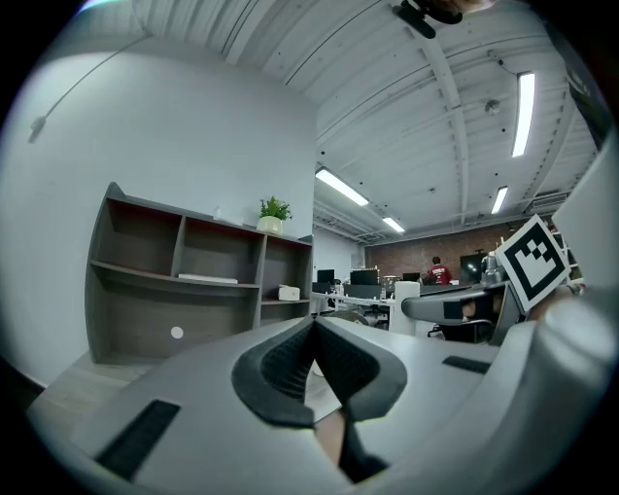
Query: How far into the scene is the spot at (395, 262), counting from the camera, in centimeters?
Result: 442.4 cm, roughly.
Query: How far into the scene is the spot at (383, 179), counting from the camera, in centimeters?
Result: 230.0 cm, roughly.
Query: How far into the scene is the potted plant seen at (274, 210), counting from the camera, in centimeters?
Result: 60.3 cm, roughly.
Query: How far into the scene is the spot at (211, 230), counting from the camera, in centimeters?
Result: 52.1 cm, roughly.
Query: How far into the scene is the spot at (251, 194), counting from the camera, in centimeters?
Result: 67.2 cm, roughly.
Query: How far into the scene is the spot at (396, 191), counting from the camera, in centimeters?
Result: 255.0 cm, roughly.
